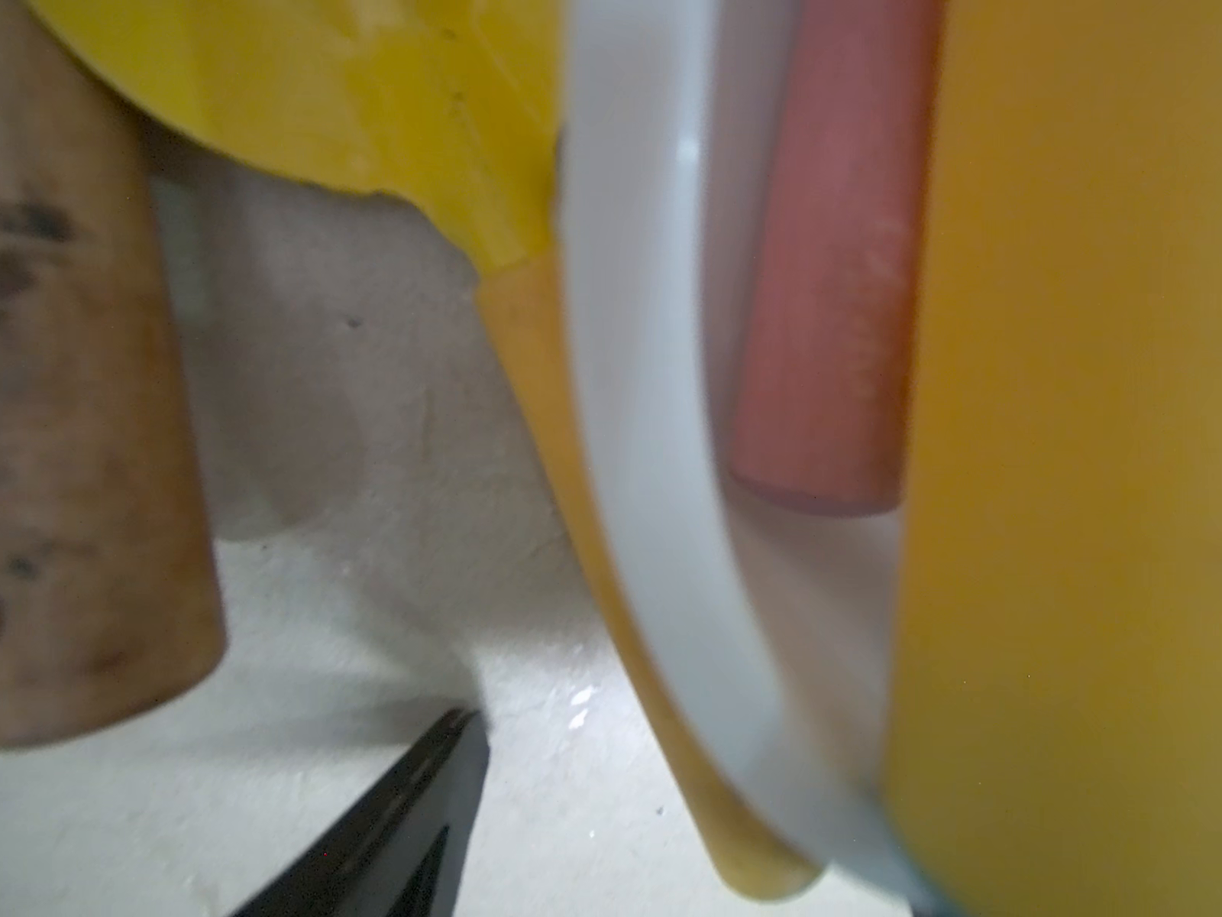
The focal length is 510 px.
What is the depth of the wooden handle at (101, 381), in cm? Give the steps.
Actual size ≈ 6.4 cm
Edge pixels: (101, 87), (101, 725)
Size in the image = 725 − 87 = 638 px
Depth = focal length × actual size / size in the image = 510 × 6.4 / 638 = 5.1 cm
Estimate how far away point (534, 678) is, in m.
0.097
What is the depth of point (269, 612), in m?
0.082
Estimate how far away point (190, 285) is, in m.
0.070
